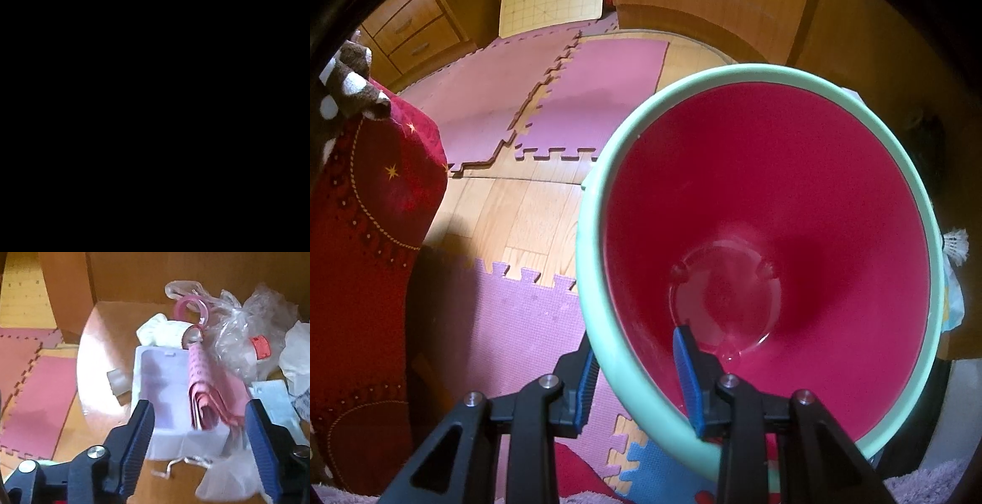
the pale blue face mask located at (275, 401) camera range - 21.5cm
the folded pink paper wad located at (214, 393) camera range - 16.1cm
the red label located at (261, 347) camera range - 23.5cm
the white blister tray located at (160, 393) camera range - 20.4cm
